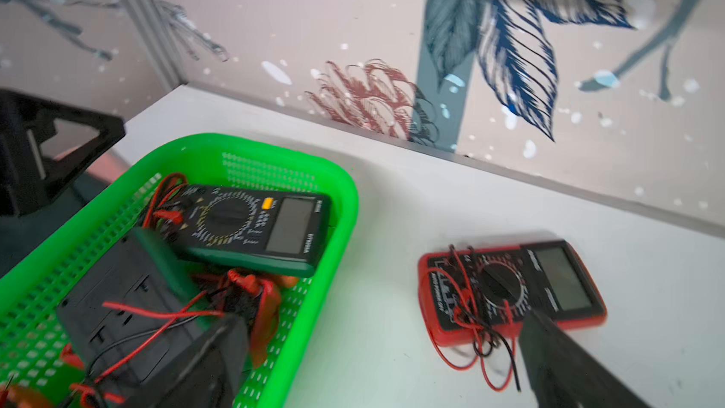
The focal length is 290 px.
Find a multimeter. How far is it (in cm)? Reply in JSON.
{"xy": [534, 276], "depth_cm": 31.4}
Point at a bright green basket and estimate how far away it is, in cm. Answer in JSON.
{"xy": [49, 270], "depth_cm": 26.0}
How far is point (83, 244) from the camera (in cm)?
28.0
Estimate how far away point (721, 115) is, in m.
0.356
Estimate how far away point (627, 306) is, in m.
0.325
